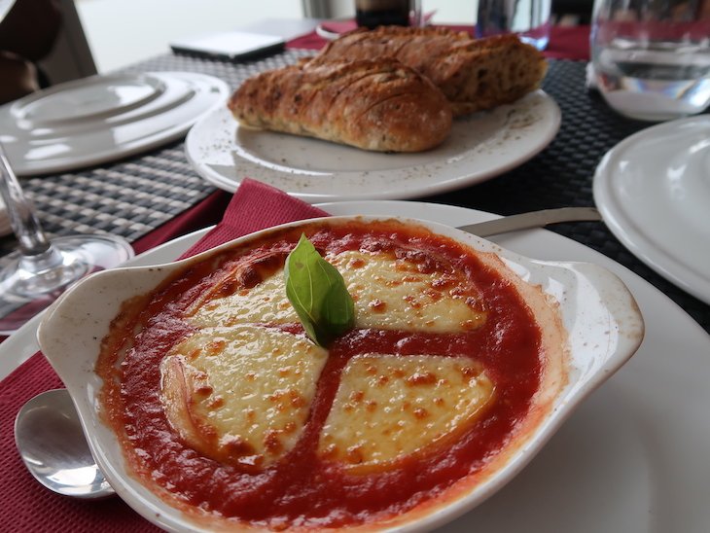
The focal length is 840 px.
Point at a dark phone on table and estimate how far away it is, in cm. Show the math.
Position in the image: (230, 46)
Endpoints: (170, 47), (285, 44)
Span in pixels = √((285 - 170)² + (47 - 44)²) = 115 px
Actual span ≈ 9.7 cm
Distance = focal length × actual span / span in pixels = 840 × 9.7 / 115 = 70.9 cm
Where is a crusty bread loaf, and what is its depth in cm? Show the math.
Position in the image: (450, 61)
Endpoints: (328, 44), (544, 77)
Span in pixels = √((544 - 328)² + (77 - 44)²) = 219 px
Actual span ≈ 13.0 cm
Distance = focal length × actual span / span in pixels = 840 × 13.0 / 219 = 49.9 cm
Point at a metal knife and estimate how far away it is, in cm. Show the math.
Position in the image: (531, 220)
Endpoints: (458, 229), (598, 211)
Span in pixels = √((598 - 458)² + (229 - 211)²) = 141 px
Actual span ≈ 5.6 cm
Distance = focal length × actual span / span in pixels = 840 × 5.6 / 141 = 33.4 cm
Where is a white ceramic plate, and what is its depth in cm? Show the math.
Position in the image: (372, 169)
Endpoints: (194, 166), (552, 137)
Span in pixels = √((552 - 194)² + (166 - 137)²) = 359 px
Actual span ≈ 18.8 cm
Distance = focal length × actual span / span in pixels = 840 × 18.8 / 359 = 44.0 cm
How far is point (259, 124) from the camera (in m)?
0.494
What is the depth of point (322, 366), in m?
0.279
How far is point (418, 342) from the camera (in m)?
0.284
